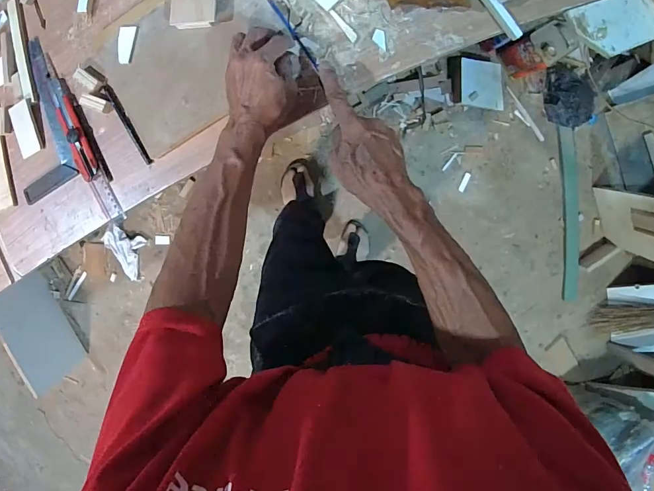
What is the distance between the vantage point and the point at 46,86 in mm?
474

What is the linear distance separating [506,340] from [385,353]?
12.5 centimetres

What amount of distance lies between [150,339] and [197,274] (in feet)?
0.235

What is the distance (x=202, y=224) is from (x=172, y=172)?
190 millimetres

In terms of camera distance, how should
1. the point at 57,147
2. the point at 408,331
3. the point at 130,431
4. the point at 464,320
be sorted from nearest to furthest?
1. the point at 130,431
2. the point at 464,320
3. the point at 408,331
4. the point at 57,147

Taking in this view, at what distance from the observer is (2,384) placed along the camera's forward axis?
1.442 m

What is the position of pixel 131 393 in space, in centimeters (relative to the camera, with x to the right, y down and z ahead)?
(-13.8, 10.9, 25.6)

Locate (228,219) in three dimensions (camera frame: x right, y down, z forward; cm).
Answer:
(-9.2, -2.4, 37.4)

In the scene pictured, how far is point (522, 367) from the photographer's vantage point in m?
0.341

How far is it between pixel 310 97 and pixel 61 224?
1.336 feet

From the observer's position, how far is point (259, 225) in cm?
127.7

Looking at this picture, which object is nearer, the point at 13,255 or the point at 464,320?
the point at 464,320

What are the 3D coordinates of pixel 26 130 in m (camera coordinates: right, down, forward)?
(-0.447, -0.179, 0.475)

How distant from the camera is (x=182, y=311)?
0.326 metres

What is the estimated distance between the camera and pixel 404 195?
1.316 ft

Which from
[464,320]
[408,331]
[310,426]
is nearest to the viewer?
[310,426]

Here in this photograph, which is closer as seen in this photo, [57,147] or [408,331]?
[408,331]

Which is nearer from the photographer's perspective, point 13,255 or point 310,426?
point 310,426

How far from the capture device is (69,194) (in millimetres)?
505

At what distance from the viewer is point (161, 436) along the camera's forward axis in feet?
0.722

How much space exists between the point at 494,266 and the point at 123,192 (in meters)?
1.182

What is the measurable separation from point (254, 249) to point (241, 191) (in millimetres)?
884

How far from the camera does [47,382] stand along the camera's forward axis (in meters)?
1.459
